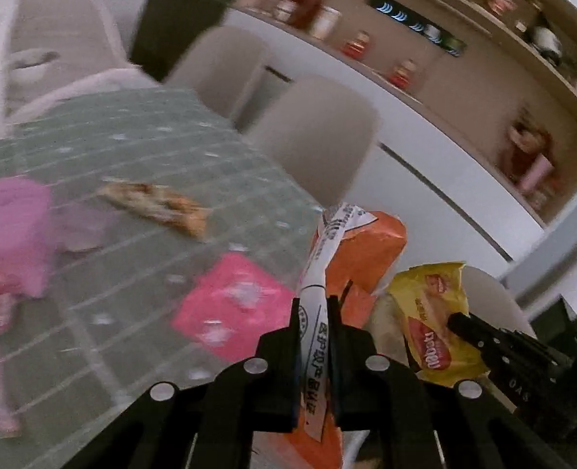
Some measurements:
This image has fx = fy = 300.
**Tell me how far into the scene the point at x=376, y=328 sits, measured from the camera.**
Roughly 370 mm from the viewpoint.

**Depth of the point at x=440, y=141 from the viewer?**
The point at x=440, y=141 sits about 927 mm away.

**In terms of distance to the camera, which is greater: the point at x=209, y=345 or the point at x=508, y=167?**
The point at x=508, y=167 is farther.

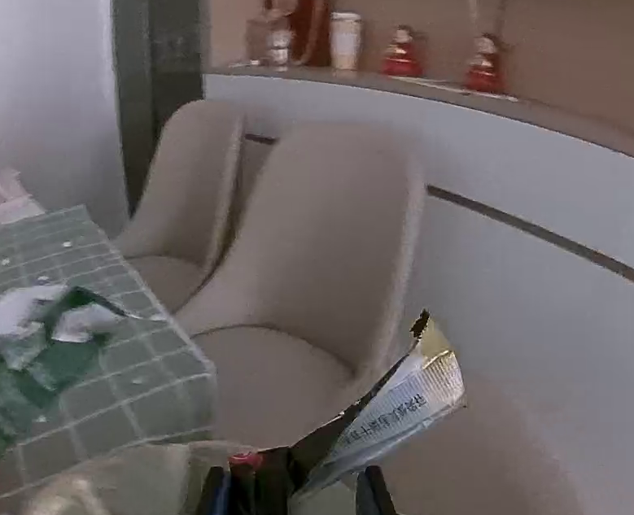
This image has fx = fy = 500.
**Tell me how far into the scene the point at x=198, y=164 sits, measured from the camera.**
Roughly 1268 mm from the viewpoint.

**Depth of the point at x=190, y=68 from the viewer?**
The point at x=190, y=68 sits about 1612 mm away.

**In terms of distance to the camera, which is greater: the point at x=36, y=45 or the point at x=549, y=20?**
The point at x=36, y=45 is farther.

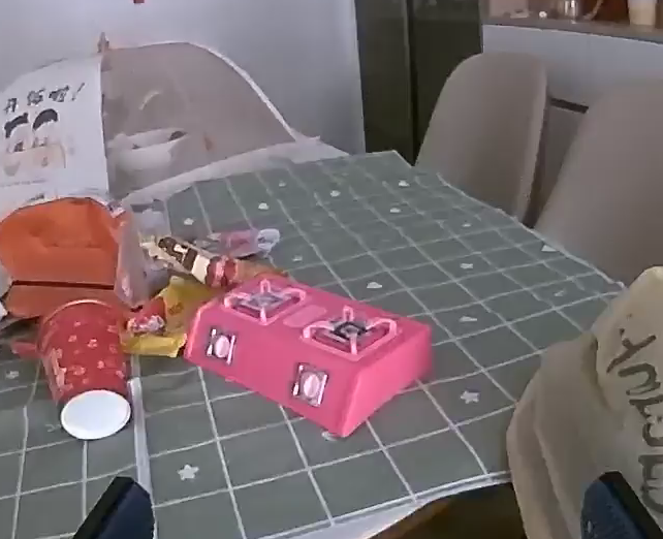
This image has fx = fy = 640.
**Tell me how far into the scene the point at x=459, y=31 sits, measured from the camera.**
Roughly 1793 mm from the viewpoint.

**Depth of the point at x=76, y=460 from the viewer?**
The point at x=76, y=460 sits about 402 mm away.

**In terms of distance to the camera, which is greater: the point at x=145, y=367 or the point at x=88, y=22?**
The point at x=88, y=22 is farther.

